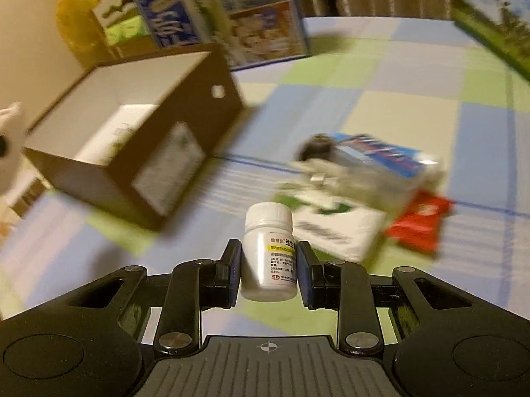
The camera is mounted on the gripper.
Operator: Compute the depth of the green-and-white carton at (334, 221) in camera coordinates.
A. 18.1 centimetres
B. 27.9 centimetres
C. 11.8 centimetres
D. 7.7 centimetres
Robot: B
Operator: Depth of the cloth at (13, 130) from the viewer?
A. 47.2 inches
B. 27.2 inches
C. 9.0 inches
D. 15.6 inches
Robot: C
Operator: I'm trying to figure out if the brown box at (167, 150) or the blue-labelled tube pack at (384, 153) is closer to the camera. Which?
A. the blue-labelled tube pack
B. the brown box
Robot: A
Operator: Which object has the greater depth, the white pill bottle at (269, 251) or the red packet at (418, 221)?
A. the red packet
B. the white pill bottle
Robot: A
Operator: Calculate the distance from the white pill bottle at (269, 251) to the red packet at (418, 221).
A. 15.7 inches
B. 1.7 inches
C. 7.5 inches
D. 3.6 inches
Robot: C
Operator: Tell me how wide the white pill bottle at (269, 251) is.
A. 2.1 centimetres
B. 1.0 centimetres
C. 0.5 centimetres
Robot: A
